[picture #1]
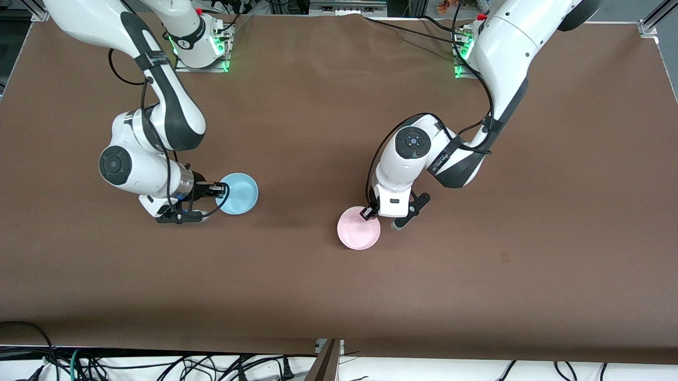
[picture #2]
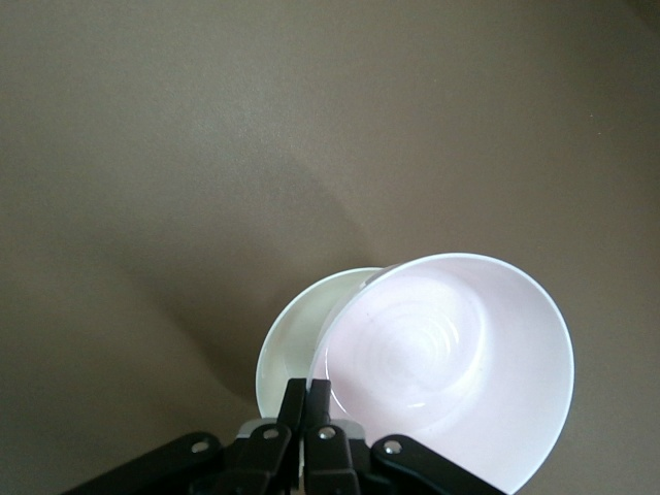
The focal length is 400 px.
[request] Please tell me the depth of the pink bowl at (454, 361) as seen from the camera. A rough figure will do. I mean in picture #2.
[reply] Looks like 20 centimetres.
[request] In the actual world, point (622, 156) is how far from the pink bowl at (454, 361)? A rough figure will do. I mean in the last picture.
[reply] Close to 21 centimetres.
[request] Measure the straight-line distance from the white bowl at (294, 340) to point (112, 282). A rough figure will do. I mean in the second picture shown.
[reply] Estimated: 11 centimetres.
